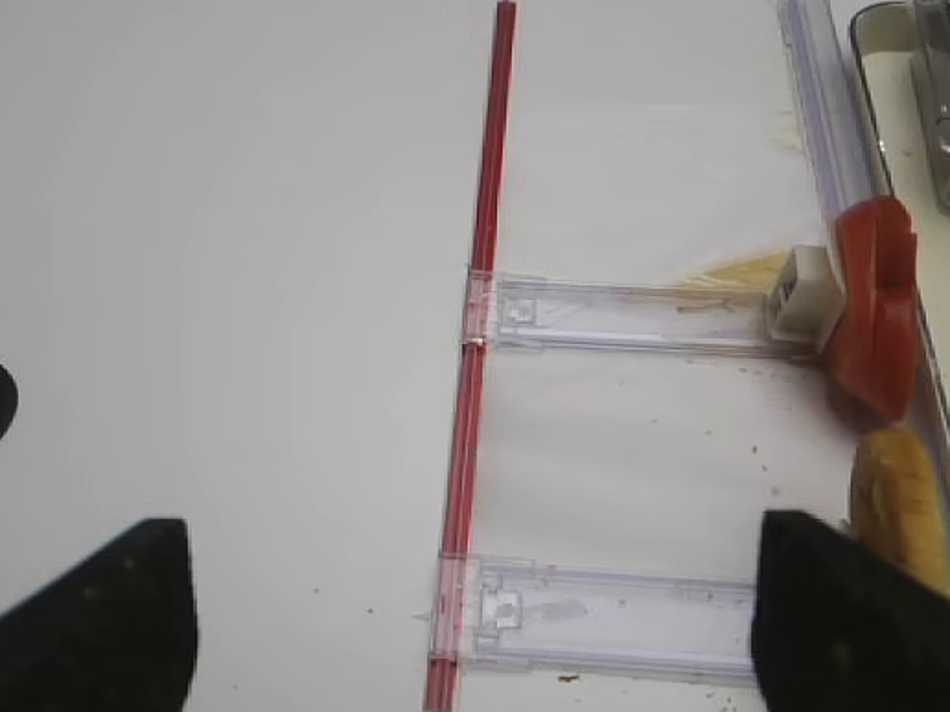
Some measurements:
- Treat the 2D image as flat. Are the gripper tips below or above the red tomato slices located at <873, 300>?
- Below.
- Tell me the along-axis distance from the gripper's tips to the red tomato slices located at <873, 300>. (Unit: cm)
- Roughly 22.1 cm.
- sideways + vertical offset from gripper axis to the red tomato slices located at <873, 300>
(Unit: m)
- Right: 0.152 m, down: 0.030 m.
